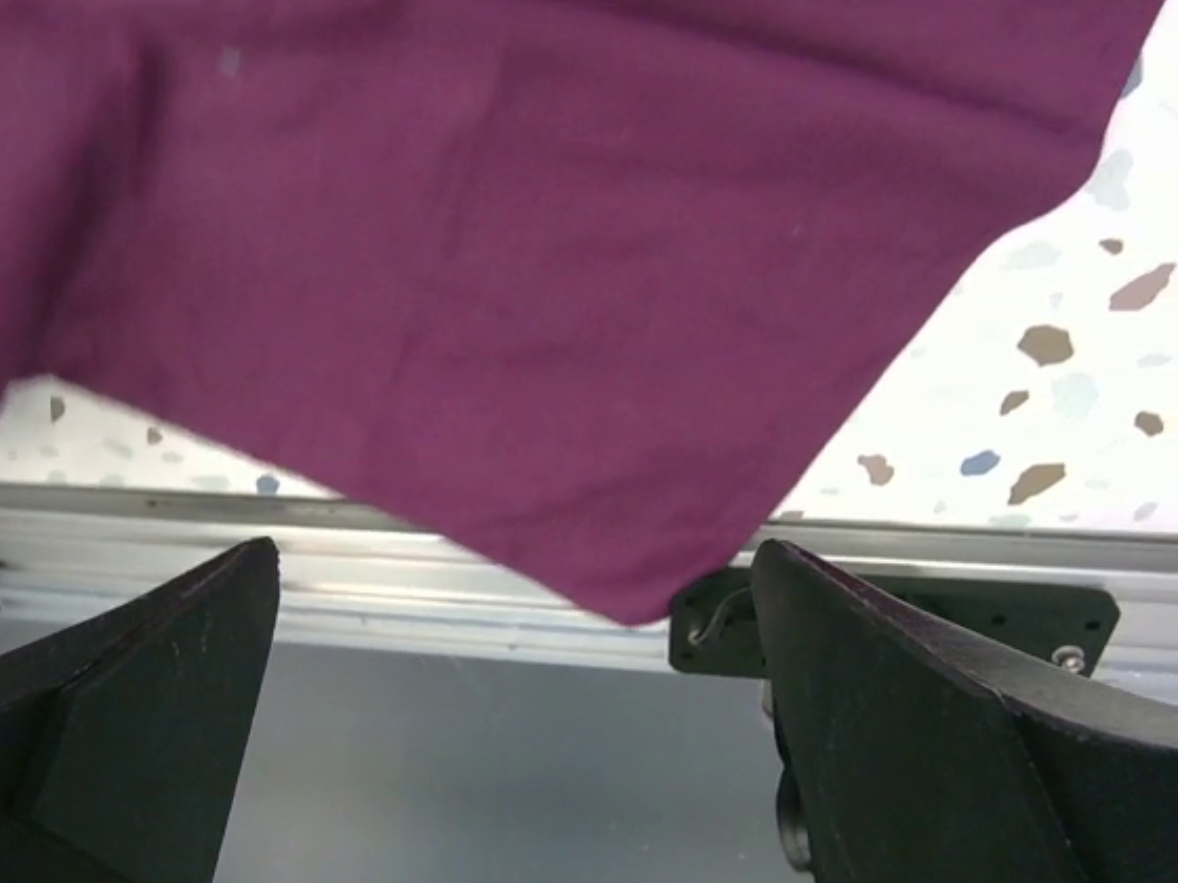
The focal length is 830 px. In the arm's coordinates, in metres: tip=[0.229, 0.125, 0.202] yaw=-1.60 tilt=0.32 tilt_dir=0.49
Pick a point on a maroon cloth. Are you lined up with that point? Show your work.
Maroon cloth: at (531, 242)
Where the gripper would land: (605, 215)
Offset right in the picture ~ -0.028 m
Offset up in the picture ~ -0.013 m
Picture right, in the arm's axes = (cos(yaw), sin(yaw)) = (cos(-1.60), sin(-1.60)) = (-0.029, -1.000)
Picture up, in the arm's axes = (-sin(yaw), cos(yaw)) = (1.000, -0.029)
Move = offset right * picture right + offset up * picture up = -0.028 * (-0.029, -1.000) + (-0.013) * (1.000, -0.029) = (-0.012, 0.028) m
Goal = tip + move = (0.229, 0.125) + (-0.012, 0.028) = (0.217, 0.153) m
Distance to move = sqrt((-0.012)**2 + 0.028**2) = 0.030 m
Lined up (within 0.02 m)? 0.030 >= 0.02, so no
